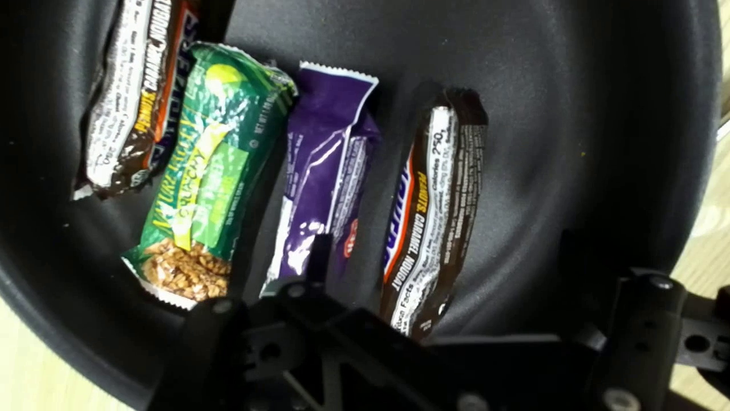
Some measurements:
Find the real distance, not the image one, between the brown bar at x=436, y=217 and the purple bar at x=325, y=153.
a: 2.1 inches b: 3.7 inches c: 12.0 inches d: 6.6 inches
a
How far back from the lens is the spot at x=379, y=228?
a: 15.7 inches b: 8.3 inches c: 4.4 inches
b
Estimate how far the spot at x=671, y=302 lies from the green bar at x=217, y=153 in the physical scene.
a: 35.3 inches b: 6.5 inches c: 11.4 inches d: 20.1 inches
b
